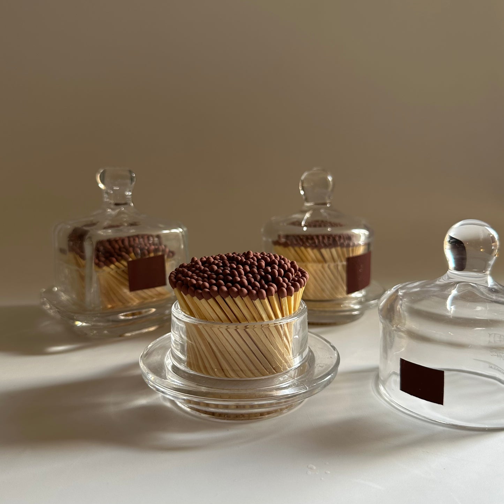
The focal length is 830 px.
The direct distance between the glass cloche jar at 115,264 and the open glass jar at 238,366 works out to 5.6 inches.
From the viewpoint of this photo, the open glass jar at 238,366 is 16.2 inches away.
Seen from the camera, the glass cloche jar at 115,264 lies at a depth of 20.4 inches.
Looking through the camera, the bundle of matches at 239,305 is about 15.9 inches away.
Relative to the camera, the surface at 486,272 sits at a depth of 16.4 inches.
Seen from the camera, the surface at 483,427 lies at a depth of 16.0 inches.
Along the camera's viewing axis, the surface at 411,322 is 16.6 inches out.
